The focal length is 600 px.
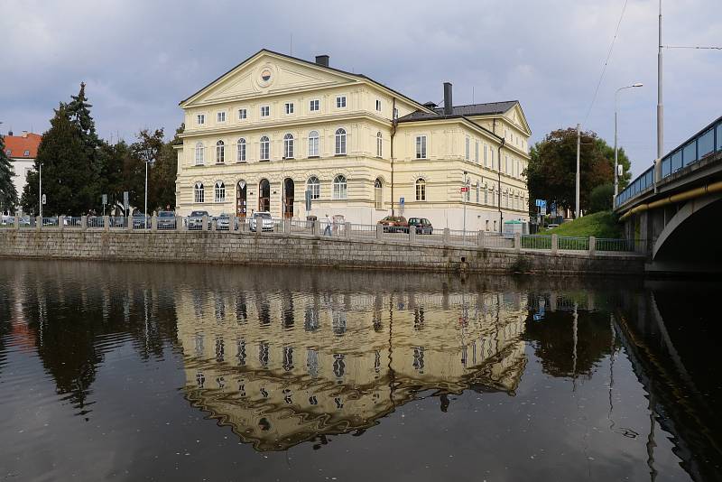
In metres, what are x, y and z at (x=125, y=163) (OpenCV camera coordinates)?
(-27.15, -8.91, 69.12)

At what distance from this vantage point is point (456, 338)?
1430 cm

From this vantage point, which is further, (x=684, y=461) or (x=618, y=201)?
(x=618, y=201)

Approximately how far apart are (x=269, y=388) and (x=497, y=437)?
12.7 feet

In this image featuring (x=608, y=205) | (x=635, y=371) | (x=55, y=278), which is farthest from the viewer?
(x=608, y=205)

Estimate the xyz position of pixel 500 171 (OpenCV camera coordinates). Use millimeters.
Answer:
(14291, -7169, 61344)

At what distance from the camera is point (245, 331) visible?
14844 mm

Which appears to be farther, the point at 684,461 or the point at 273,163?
the point at 273,163

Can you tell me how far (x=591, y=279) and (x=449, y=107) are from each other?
31256 mm

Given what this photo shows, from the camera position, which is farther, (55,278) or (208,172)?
(208,172)

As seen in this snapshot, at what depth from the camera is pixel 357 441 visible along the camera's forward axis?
7633 millimetres

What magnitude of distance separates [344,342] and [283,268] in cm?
2287

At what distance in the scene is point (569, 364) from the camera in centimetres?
1206

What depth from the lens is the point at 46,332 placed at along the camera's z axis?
14.7 meters

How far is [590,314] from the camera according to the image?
18.6 m

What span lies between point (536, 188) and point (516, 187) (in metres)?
5.18

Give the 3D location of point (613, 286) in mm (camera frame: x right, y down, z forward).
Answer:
(11300, 2042, 26812)

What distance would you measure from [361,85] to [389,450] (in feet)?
144

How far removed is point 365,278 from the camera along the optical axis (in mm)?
30234

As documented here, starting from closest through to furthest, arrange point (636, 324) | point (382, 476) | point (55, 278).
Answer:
point (382, 476) → point (636, 324) → point (55, 278)

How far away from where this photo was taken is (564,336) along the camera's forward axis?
15.0 m

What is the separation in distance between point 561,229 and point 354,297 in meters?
23.4

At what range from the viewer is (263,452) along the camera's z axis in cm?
727
